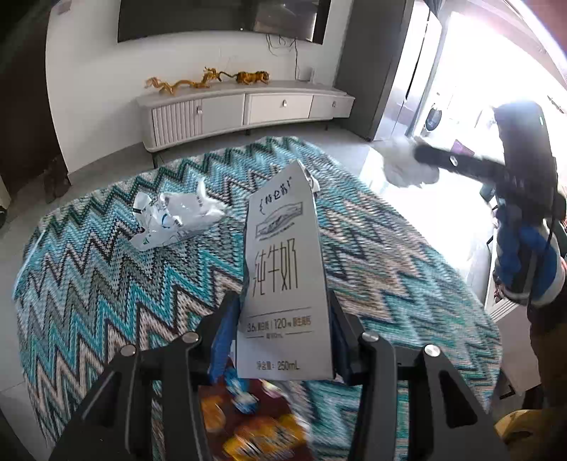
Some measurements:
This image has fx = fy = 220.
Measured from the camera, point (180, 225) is 0.202 m away.
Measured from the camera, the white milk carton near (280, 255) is 0.116 m away.
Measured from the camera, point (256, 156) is 0.374 m away.
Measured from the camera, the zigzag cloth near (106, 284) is 0.179 m away.
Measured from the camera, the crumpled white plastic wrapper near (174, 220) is 0.197 m away.
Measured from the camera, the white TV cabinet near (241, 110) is 1.225 m away.
